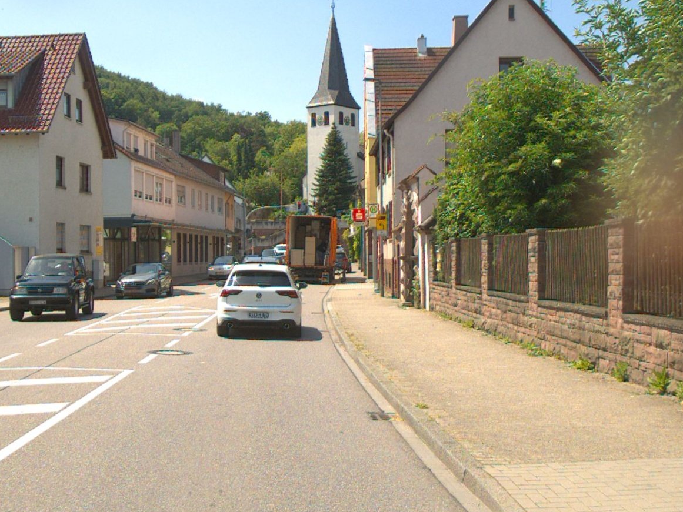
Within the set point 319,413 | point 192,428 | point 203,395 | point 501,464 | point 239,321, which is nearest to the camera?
point 501,464

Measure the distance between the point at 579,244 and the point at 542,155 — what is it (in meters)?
5.23

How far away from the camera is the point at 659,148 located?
11.8 metres

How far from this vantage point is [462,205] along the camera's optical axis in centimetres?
2281

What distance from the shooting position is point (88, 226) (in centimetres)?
4717

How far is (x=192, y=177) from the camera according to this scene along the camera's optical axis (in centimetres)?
7080

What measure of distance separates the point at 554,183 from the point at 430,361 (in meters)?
6.89

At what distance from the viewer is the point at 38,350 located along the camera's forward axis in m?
15.9

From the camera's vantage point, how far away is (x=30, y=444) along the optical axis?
25.3 ft

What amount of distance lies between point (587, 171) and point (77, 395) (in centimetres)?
1135

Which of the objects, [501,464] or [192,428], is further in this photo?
[192,428]

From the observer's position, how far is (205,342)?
17976 mm

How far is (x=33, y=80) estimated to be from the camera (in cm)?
4240

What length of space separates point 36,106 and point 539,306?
3143cm

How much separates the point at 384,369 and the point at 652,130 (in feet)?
14.7

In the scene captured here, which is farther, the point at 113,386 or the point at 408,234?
the point at 408,234

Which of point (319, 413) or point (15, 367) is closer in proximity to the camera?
point (319, 413)

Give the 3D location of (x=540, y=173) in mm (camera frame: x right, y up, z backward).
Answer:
(3899, 1561, -19044)

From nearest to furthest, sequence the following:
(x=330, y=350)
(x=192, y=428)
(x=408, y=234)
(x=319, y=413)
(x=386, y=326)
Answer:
(x=192, y=428) < (x=319, y=413) < (x=330, y=350) < (x=386, y=326) < (x=408, y=234)

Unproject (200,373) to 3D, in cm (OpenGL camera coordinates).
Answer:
(-192, -153, -1287)

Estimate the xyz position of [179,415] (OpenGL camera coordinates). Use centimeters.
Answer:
(-163, -153, -947)

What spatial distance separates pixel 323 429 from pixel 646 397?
3.45 metres

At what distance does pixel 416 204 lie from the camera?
2975 centimetres
